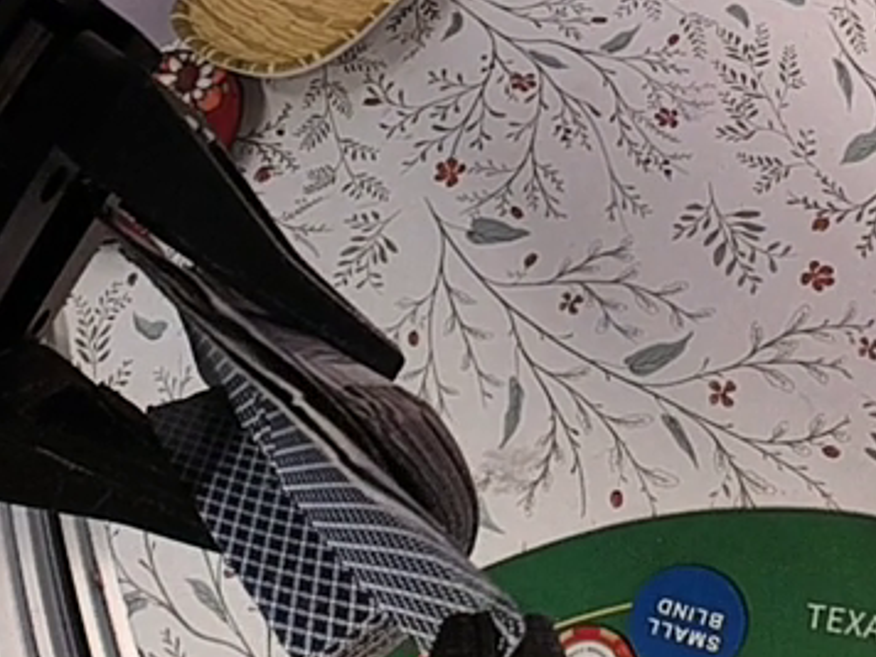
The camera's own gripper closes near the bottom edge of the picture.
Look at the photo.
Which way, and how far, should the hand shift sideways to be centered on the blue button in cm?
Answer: 8 right
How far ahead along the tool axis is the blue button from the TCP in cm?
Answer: 15
